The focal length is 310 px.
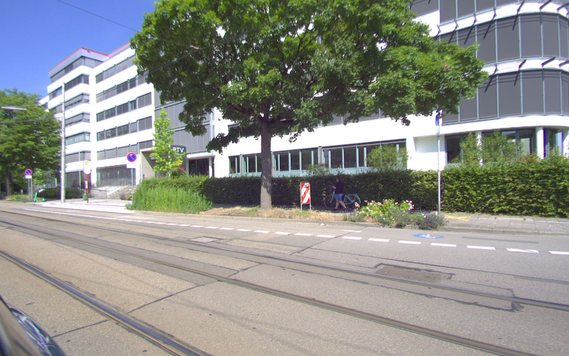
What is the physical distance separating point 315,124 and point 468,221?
6854 millimetres

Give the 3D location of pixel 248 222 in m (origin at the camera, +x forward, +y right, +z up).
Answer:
(11.51, -1.35, -1.64)

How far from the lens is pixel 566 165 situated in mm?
9779

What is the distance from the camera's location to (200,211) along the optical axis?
1494 cm

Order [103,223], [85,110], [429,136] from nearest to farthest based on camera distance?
[103,223], [429,136], [85,110]

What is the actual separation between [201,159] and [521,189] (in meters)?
30.5

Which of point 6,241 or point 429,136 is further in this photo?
point 429,136

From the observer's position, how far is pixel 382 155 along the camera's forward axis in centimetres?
1951

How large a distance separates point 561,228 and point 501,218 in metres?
2.08

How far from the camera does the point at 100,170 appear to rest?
49.6 meters

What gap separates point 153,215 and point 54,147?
27669mm

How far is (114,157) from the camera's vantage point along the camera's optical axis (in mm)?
46843

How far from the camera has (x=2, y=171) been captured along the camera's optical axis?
135 ft

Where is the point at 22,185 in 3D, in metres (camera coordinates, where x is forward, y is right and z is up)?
(66.66, -57.41, -1.55)

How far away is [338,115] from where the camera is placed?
1220cm

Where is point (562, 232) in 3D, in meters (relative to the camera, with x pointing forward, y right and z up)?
(7.69, 6.90, -1.30)

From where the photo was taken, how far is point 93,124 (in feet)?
168

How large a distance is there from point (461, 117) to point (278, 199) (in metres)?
12.2

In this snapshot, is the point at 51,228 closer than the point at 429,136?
Yes

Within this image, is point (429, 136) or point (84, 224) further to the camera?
point (429, 136)

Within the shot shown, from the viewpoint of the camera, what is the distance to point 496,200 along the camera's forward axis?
11.1m

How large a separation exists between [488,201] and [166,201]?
47.9 ft

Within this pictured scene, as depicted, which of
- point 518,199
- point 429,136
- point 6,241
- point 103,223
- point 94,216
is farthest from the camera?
point 429,136
